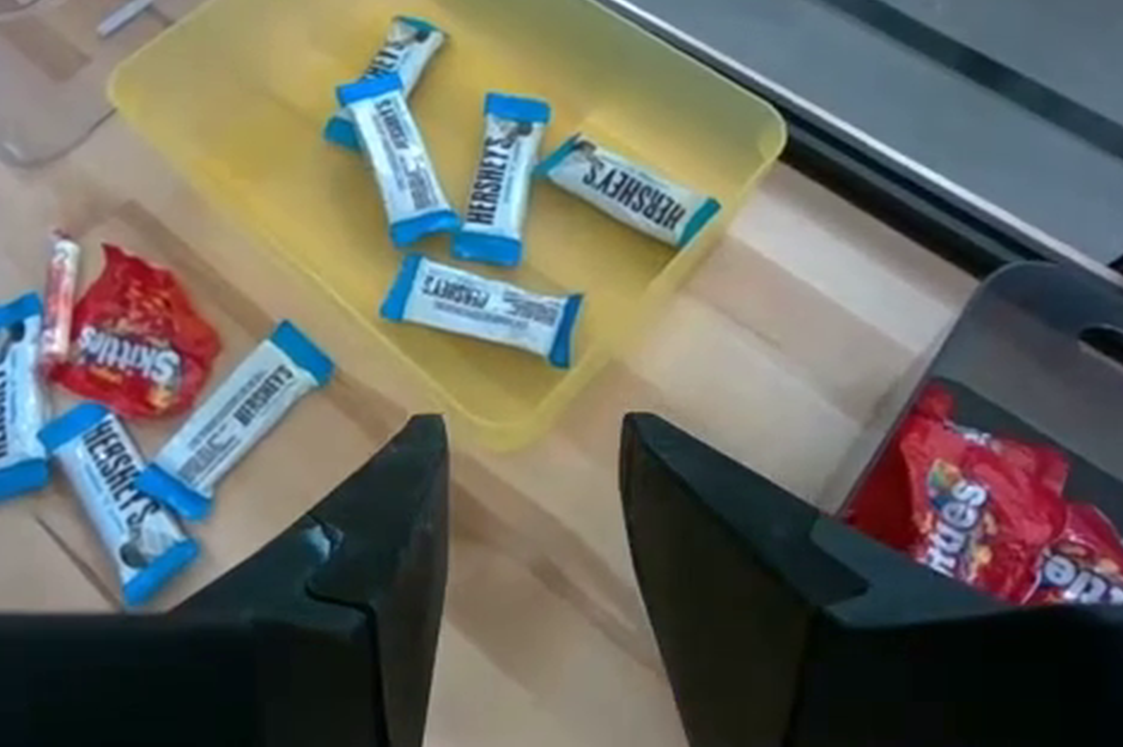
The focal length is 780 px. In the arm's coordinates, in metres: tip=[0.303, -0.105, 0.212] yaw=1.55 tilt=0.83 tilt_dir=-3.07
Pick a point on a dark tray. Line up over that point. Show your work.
Dark tray: pixel (1073, 429)
Spot straight below the gripper: (560, 620)
Error right in the picture ≈ 0.219 m
Error up in the picture ≈ 0.074 m
Picture right, in the arm's axes = (cos(yaw), sin(yaw)) = (cos(1.55), sin(1.55)) = (0.021, 1.000)
Picture up, in the arm's axes = (-sin(yaw), cos(yaw)) = (-1.000, 0.021)
Move = error right * picture right + error up * picture up = 0.219 * (0.021, 1.000) + 0.074 * (-1.000, 0.021) = (-0.069, 0.221) m
Goal = tip + move = (0.303, -0.105) + (-0.069, 0.221) = (0.234, 0.116) m
Length of the move = sqrt((-0.069)^2 + 0.221^2) = 0.232 m
Lined up before moving (within 0.02 m)? 0.232 >= 0.02, so no
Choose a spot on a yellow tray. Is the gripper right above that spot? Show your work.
Yellow tray: pixel (436, 113)
Spot straight below the gripper: (560, 620)
Error right in the picture ≈ -0.054 m
Error up in the picture ≈ 0.252 m
Picture right, in the arm's axes = (cos(yaw), sin(yaw)) = (cos(1.55), sin(1.55)) = (0.021, 1.000)
Picture up, in the arm's axes = (-sin(yaw), cos(yaw)) = (-1.000, 0.021)
Move = error right * picture right + error up * picture up = -0.054 * (0.021, 1.000) + 0.252 * (-1.000, 0.021) = (-0.253, -0.049) m
Goal = tip + move = (0.303, -0.105) + (-0.253, -0.049) = (0.050, -0.154) m
Length of the move = sqrt((-0.253)^2 + (-0.049)^2) = 0.258 m
Lined up (within 0.02 m)? 0.258 >= 0.02, so no
